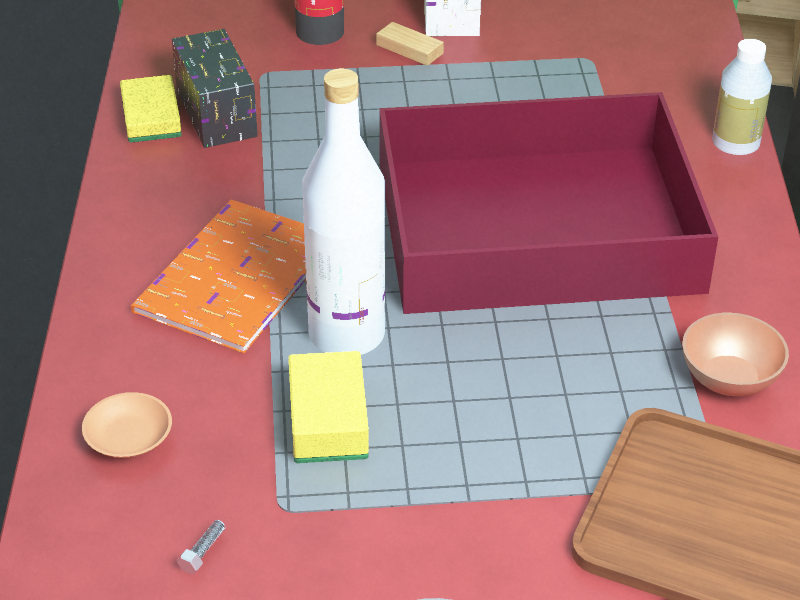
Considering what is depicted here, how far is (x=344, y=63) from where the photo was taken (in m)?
2.022

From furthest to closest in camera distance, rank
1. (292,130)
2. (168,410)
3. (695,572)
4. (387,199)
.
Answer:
1. (292,130)
2. (387,199)
3. (168,410)
4. (695,572)

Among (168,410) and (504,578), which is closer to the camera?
(504,578)

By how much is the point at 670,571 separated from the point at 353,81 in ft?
1.656

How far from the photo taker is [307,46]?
2.050 meters

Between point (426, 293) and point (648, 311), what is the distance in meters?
0.226

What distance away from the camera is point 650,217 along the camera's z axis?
1794 mm

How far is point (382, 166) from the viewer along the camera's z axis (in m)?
1.827

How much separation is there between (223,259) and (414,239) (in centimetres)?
20.3

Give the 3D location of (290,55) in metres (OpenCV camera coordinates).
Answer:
(-0.133, -0.298, 2.035)

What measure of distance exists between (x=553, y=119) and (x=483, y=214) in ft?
0.469

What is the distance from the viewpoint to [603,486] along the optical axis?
4.892ft

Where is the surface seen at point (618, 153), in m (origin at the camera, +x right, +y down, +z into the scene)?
(0.246, -0.165, 1.880)

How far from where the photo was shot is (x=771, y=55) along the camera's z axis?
3248mm

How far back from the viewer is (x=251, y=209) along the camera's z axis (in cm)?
179.0

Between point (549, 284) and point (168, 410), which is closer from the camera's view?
point (168, 410)

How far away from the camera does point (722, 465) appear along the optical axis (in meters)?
1.525
